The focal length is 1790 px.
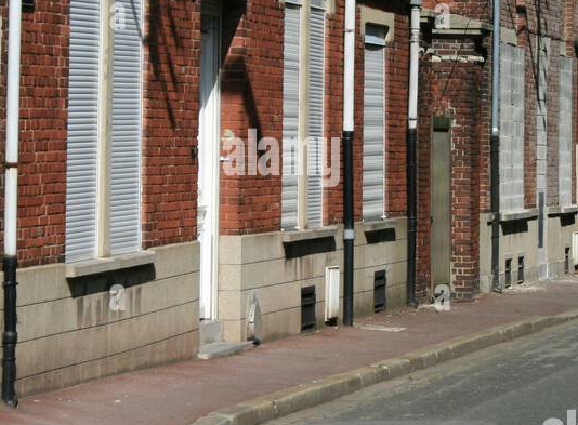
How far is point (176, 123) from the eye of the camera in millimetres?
16432

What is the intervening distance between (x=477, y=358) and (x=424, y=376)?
2.04 metres

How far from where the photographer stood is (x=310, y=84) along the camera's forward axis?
19983 mm

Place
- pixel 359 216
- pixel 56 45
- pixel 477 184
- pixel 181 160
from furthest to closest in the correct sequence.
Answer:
pixel 477 184 > pixel 359 216 > pixel 181 160 > pixel 56 45

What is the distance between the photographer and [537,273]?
30.7 meters

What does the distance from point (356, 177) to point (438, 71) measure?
539cm

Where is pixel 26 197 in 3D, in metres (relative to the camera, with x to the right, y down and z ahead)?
(-1.96, -0.11, 13.39)

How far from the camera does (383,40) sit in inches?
905

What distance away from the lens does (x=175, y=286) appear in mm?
16435

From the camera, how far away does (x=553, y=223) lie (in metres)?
32.2

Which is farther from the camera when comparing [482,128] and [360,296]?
[482,128]

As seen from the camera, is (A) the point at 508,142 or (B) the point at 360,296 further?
(A) the point at 508,142

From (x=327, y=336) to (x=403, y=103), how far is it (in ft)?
16.6

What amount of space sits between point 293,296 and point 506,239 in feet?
32.0

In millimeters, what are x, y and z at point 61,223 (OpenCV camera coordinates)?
(-1781, 85, 13993)

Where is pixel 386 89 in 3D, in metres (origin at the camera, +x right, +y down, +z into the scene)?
(1.26, -1.59, 23.08)

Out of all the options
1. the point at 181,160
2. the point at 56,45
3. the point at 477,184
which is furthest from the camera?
the point at 477,184

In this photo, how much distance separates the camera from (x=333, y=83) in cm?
2083

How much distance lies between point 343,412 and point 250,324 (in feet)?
13.1

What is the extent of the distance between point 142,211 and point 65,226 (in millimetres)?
1684

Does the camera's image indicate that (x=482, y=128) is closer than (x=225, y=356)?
No

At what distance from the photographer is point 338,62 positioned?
21.0 metres

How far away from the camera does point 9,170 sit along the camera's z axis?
12843 millimetres
